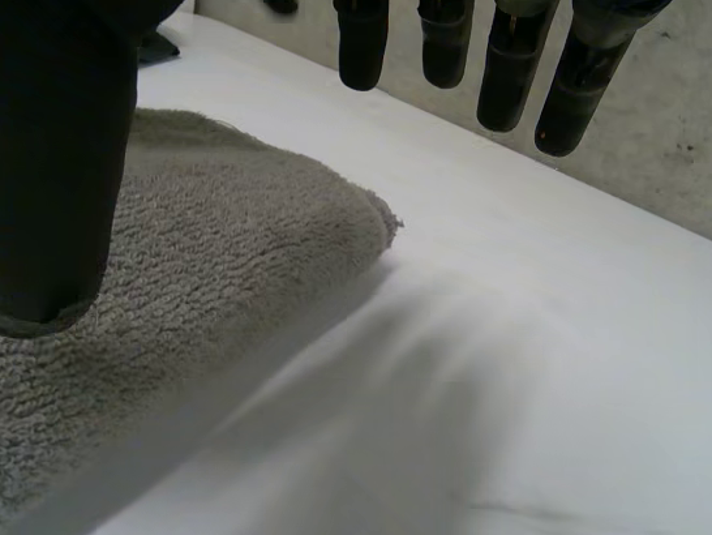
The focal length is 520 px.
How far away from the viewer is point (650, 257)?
0.445m

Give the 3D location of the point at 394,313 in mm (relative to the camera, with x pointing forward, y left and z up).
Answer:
(263, -19, -24)

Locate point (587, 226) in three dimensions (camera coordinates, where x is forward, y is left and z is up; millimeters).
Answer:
(469, -209, 37)

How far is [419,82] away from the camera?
27.42 inches

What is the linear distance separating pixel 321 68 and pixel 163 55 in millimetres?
280

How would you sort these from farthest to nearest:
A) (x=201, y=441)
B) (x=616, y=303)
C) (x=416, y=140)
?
(x=416, y=140) → (x=616, y=303) → (x=201, y=441)

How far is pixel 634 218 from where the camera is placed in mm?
541

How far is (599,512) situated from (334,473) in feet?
0.330

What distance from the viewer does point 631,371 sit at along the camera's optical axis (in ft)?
0.911

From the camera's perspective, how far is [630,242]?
0.469 metres

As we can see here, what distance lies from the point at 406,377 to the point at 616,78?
0.501 metres

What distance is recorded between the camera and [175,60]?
1.833ft

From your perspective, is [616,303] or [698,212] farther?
[698,212]

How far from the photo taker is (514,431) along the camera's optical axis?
0.214 meters

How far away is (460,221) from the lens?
38.9 cm

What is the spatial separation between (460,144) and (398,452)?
0.473m

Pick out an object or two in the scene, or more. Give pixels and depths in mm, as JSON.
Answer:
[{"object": "thin dark scuff", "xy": [543, 516], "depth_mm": 182}]

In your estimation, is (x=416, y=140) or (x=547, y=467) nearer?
(x=547, y=467)
